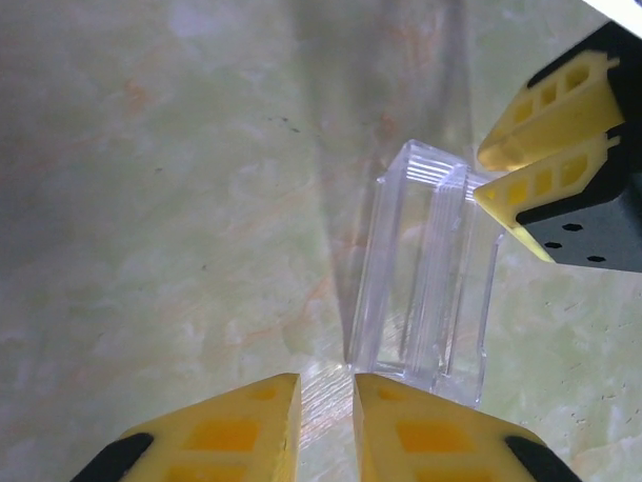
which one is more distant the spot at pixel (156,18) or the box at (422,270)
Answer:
the box at (422,270)
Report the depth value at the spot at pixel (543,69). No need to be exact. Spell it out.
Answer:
seventeen centimetres
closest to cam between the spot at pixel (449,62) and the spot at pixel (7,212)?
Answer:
the spot at pixel (7,212)
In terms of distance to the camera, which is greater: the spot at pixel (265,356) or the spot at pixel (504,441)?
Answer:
the spot at pixel (265,356)
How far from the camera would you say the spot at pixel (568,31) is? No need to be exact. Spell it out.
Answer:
twenty-six centimetres
